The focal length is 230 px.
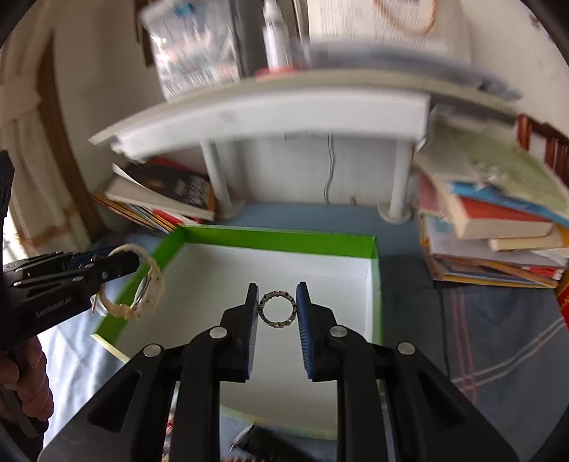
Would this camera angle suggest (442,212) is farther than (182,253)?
No

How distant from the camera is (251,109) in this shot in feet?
0.412

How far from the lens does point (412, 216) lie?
0.376m

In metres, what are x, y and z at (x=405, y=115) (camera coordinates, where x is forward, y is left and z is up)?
(0.105, -0.071, 0.068)

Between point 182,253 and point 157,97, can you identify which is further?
point 157,97

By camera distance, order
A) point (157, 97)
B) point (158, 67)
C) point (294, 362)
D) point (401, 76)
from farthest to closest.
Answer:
point (157, 97) > point (158, 67) > point (294, 362) > point (401, 76)

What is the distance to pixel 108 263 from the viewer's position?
0.416 ft

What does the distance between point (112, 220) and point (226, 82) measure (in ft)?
1.449

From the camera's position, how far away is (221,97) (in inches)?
5.02

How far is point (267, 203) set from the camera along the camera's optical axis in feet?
1.646

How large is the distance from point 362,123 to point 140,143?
17.7 centimetres

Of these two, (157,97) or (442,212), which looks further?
(157,97)

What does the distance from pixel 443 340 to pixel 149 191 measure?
51.3 centimetres

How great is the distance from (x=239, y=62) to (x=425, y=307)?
14.87 inches

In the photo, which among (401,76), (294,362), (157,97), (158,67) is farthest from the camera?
(157,97)

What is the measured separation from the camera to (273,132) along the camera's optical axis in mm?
133

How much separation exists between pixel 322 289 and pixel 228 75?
299 mm

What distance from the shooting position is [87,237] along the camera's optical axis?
1.213 feet

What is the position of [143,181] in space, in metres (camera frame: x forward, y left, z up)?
(0.359, 0.267, 0.094)

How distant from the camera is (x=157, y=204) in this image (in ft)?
1.215

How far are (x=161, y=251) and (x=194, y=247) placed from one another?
0.181 feet

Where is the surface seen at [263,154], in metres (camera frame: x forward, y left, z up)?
(0.446, 0.042, 0.158)

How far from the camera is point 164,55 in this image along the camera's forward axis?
21.2 centimetres
